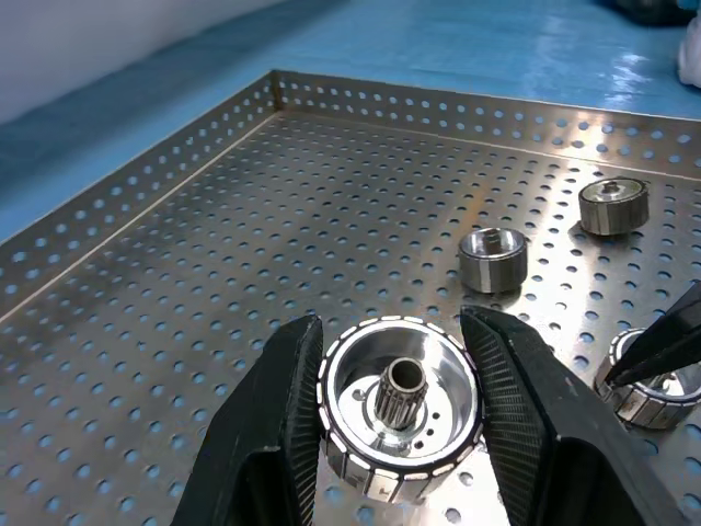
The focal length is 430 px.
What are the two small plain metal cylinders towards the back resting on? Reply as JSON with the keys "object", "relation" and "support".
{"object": "two small plain metal cylinders", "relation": "on", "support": "perforated metal tray"}
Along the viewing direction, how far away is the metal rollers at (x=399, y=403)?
about 83 millimeters
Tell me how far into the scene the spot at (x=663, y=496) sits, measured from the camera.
about 53 millimeters
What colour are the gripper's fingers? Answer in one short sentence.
The gripper's fingers are black.
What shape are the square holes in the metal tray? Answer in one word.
Round
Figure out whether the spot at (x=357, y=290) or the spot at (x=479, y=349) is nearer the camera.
the spot at (x=479, y=349)
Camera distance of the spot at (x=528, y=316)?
about 225 millimeters
